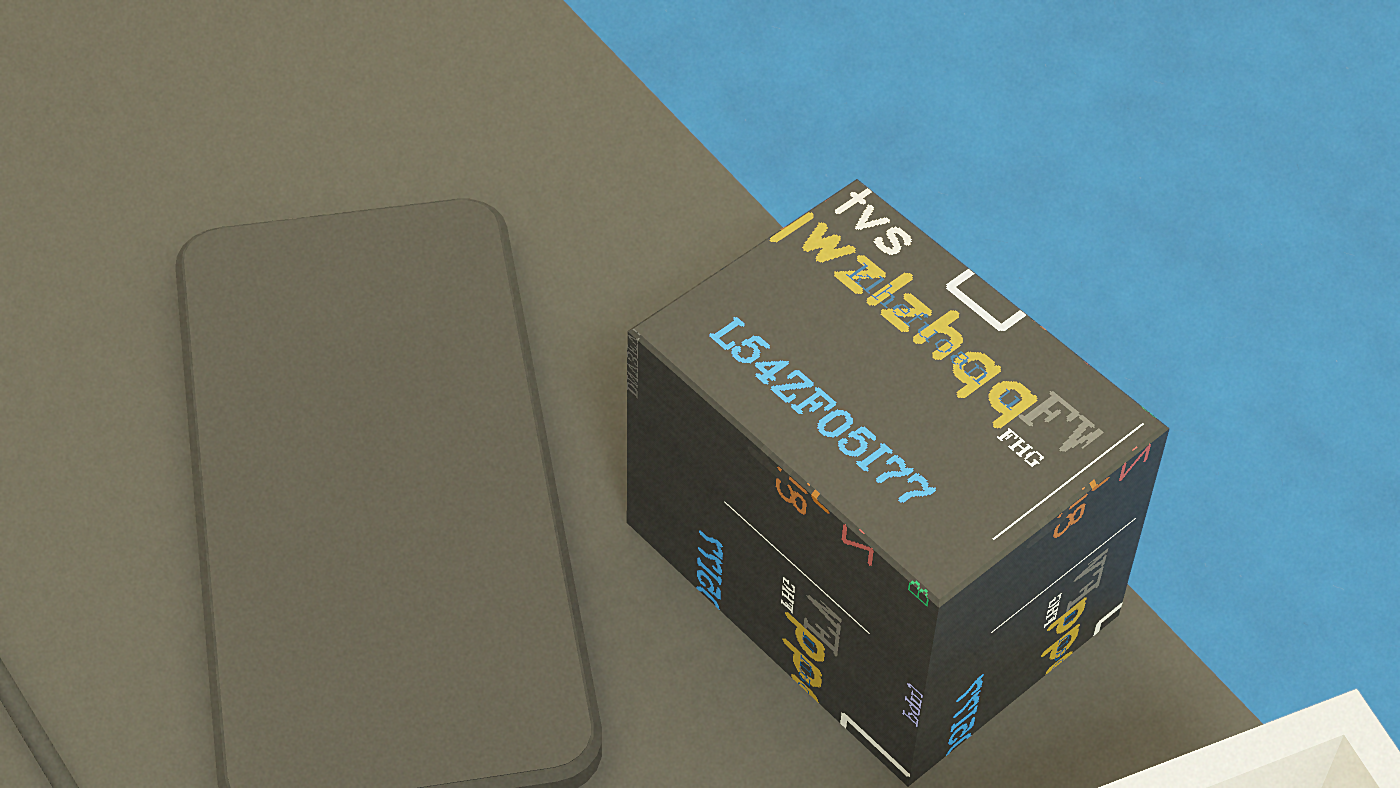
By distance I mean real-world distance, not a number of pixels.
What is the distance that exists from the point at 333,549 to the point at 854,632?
0.341 ft

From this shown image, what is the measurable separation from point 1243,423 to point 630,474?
3.478 feet

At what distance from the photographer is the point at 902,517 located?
1.423 ft

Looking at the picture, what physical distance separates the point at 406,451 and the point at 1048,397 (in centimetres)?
13.0

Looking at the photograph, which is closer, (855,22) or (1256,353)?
(1256,353)

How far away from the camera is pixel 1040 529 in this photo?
43.4 centimetres

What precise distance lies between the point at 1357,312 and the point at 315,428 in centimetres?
114.8

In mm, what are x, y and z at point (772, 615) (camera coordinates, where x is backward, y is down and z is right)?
(-475, 41, 13)

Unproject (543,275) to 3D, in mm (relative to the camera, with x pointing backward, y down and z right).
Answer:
(-545, -25, -33)

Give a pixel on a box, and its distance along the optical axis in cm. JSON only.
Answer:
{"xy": [885, 474], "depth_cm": 43.9}

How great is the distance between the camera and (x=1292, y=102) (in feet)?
5.456

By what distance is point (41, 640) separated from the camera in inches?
19.11

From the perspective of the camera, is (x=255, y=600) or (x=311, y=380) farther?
(x=311, y=380)

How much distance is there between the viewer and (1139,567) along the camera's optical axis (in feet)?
4.704

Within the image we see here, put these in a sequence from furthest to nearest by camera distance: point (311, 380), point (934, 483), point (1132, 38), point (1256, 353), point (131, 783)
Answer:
point (1132, 38) → point (1256, 353) → point (311, 380) → point (131, 783) → point (934, 483)

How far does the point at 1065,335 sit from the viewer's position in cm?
153.7

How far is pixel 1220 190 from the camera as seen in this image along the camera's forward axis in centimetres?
161.3

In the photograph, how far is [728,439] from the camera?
451 mm
